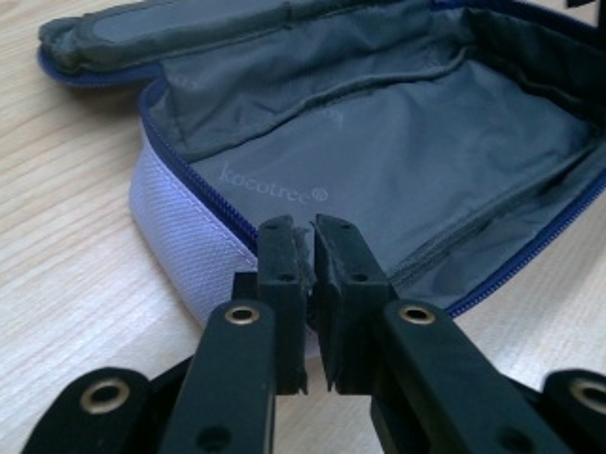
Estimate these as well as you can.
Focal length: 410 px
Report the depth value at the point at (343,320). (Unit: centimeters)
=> About 7.8 cm.
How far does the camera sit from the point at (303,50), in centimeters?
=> About 19.6 cm.
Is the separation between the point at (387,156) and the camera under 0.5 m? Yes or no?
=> Yes.
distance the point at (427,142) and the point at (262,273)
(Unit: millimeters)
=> About 148 mm.
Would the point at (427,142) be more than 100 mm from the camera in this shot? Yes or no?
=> Yes.
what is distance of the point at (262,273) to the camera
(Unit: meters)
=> About 0.079 m.
